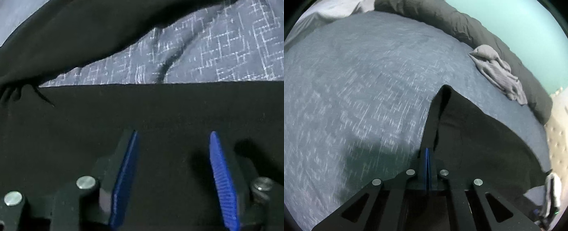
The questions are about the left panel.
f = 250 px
- the spot at pixel column 187, row 211 vs the spot at pixel column 266, row 190 closest: the spot at pixel column 266, row 190
- sensor-to-spot at pixel column 175, row 88 distance: 18 centimeters
- greater camera distance (the spot at pixel column 54, row 50, the spot at pixel column 245, row 12): the spot at pixel column 54, row 50
- the spot at pixel column 1, row 114 camera depth: 34 centimeters
- real distance the spot at pixel column 92, row 83 to the spot at pixel column 175, row 88: 11 centimeters
- distance camera to the spot at pixel column 92, row 83: 26 centimeters
